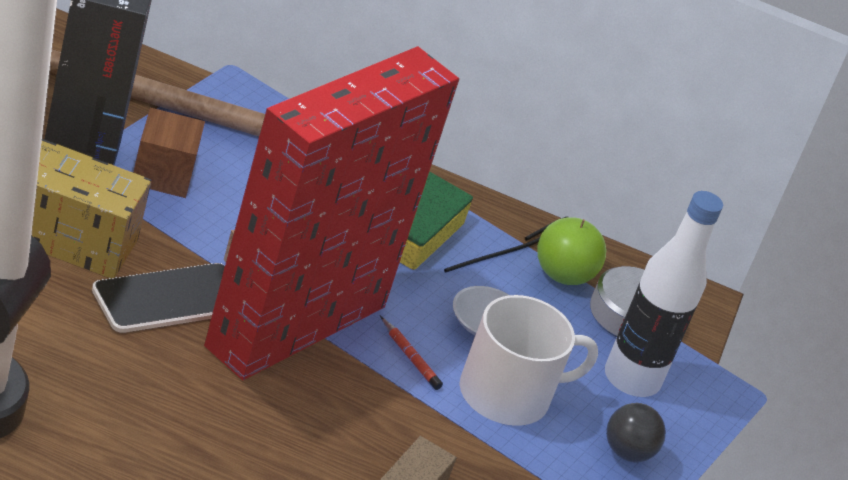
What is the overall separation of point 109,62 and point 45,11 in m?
0.467

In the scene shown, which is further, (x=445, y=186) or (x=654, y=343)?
(x=445, y=186)

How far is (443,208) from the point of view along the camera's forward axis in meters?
2.393

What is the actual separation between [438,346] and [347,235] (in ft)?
0.624

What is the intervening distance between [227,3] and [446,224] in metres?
0.656

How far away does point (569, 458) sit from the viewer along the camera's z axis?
2.213 m

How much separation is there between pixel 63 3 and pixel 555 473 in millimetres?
1121

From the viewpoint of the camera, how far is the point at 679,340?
2.271 m

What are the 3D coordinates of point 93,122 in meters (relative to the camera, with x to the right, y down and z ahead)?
(-0.327, -0.116, 2.300)

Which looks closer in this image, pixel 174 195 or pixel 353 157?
pixel 353 157

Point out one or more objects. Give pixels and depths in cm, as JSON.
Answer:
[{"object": "cube", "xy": [168, 151], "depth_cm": 232.7}, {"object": "pen", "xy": [413, 355], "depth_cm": 225.4}]

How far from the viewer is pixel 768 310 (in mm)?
3571

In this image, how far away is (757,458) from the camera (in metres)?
3.305

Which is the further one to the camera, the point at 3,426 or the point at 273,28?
the point at 273,28

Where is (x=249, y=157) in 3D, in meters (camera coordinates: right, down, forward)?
(-0.183, -0.087, 2.439)

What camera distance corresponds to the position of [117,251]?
7.287ft

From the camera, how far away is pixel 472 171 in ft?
9.625

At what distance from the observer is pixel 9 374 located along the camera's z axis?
2062mm
